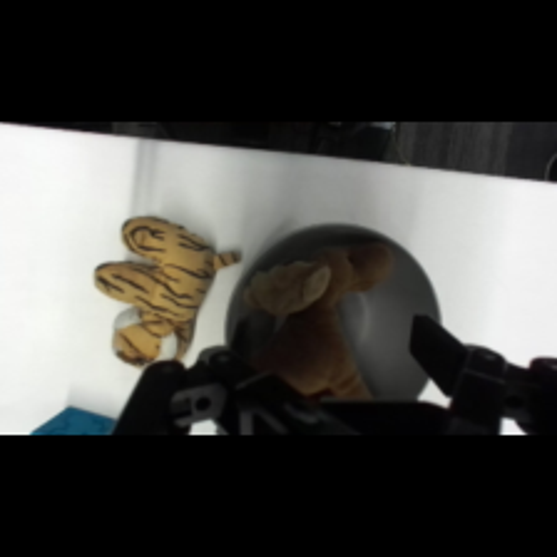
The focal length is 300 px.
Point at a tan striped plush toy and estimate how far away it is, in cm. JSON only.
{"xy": [155, 284], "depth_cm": 24.1}
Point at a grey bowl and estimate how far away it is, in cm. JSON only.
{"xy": [389, 309], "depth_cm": 29.4}
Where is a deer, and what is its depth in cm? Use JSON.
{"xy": [299, 326], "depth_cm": 23.0}
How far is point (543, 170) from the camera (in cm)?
113.0
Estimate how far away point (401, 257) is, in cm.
26.3
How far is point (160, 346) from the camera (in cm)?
25.7
